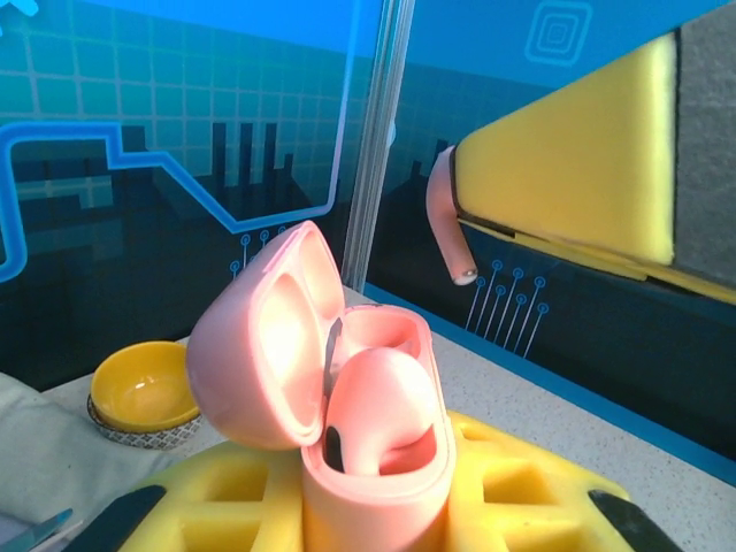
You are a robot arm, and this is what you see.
Is the horizontal gap from the yellow bowl at (139,391) to the left edge bigger than half the image width?
no

Would the right arm have the shorter reach to the pink rounded charging case at (257,345), if arms stood at the photo's left and right edges?
no

